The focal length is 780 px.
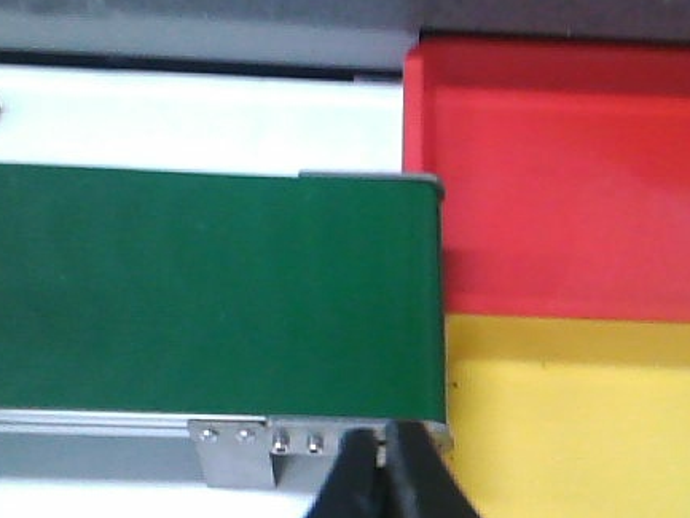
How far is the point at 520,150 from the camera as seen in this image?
0.539m

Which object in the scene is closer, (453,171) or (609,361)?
(609,361)

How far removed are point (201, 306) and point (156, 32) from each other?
279mm

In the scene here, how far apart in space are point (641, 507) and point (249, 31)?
40.1 cm

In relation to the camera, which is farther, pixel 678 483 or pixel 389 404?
pixel 678 483

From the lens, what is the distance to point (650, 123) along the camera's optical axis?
1.826 ft

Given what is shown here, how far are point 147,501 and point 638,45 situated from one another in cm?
43.5

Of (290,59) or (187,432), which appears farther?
(290,59)

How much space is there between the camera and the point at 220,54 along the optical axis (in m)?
0.586

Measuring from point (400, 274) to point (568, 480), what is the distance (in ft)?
0.434

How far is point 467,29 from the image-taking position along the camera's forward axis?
1.752 feet

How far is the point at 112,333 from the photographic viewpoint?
1.189 feet

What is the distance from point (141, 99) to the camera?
574 millimetres

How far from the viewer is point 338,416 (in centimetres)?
33.6

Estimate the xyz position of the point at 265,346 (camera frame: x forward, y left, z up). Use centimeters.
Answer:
(35.8, 3.6, -4.0)

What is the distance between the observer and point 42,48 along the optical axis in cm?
59.1

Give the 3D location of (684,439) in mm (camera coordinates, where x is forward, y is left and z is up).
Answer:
(399, -175, -93)
